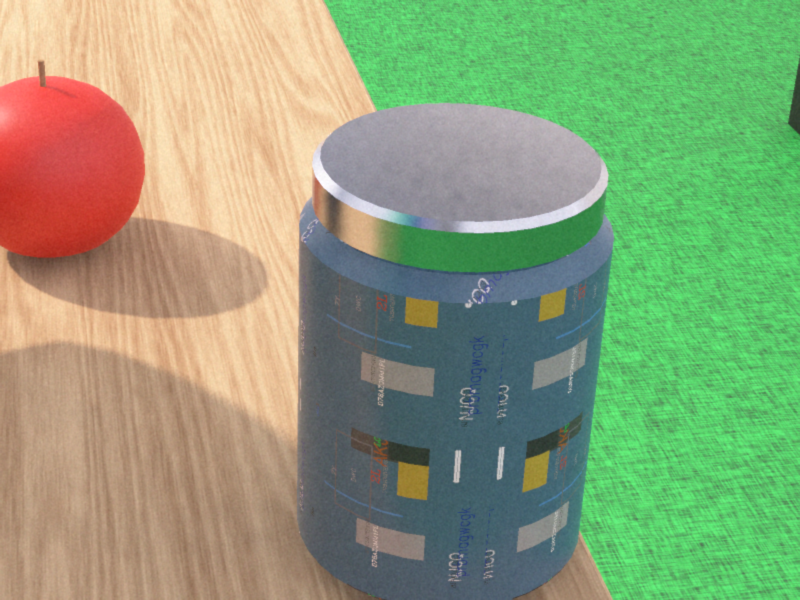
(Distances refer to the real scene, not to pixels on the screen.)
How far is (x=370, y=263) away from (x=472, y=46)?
276.8 cm

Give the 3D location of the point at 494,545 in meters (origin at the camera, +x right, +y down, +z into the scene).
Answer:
(0.026, 0.067, 0.431)

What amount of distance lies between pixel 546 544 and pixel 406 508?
4.6 cm

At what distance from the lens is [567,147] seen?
16.77 inches

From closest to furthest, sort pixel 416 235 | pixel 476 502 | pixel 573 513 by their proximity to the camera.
1. pixel 416 235
2. pixel 476 502
3. pixel 573 513

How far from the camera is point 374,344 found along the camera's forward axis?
40.3 centimetres

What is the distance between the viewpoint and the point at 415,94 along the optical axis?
9.484 ft

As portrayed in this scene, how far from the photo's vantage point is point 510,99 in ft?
9.47

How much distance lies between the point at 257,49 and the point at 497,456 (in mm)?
456

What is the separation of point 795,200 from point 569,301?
2.25 metres

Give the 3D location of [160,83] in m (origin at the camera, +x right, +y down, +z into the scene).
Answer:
(-0.119, -0.108, 0.780)

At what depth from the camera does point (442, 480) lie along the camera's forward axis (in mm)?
417

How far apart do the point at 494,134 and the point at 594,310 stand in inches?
2.24

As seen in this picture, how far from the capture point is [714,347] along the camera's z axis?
214.8cm

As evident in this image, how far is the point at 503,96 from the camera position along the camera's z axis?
289.8 cm

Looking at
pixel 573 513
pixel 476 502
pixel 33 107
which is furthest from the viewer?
pixel 33 107

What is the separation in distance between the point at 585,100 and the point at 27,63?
2180 mm

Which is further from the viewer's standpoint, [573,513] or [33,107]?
[33,107]

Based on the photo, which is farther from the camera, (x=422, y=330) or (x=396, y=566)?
(x=396, y=566)

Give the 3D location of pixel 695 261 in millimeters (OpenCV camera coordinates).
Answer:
(444, -58, 2364)

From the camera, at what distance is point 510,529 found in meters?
0.43

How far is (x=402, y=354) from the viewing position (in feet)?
1.31

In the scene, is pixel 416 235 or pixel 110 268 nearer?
pixel 416 235
